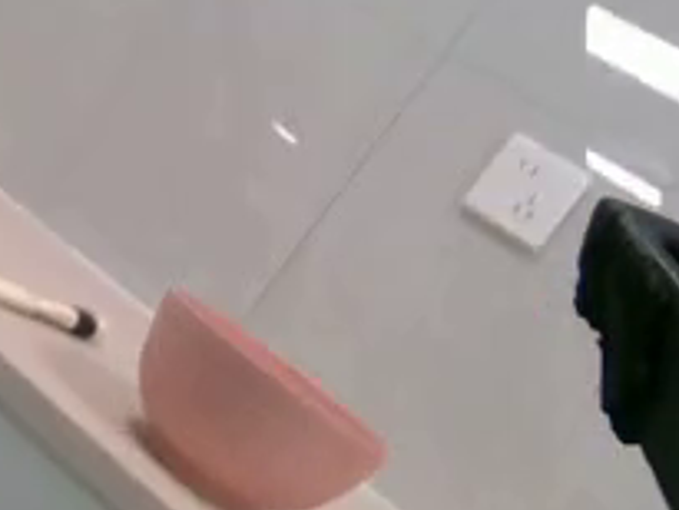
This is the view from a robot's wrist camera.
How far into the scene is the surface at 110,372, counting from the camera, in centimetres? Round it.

About 64 centimetres.

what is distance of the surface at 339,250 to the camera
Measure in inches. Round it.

About 44 inches.

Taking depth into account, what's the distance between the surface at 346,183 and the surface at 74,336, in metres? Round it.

About 0.51 metres.

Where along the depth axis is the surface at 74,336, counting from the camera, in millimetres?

About 663 millimetres.

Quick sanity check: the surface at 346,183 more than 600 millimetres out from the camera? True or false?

True.

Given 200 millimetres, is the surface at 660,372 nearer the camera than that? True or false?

True.

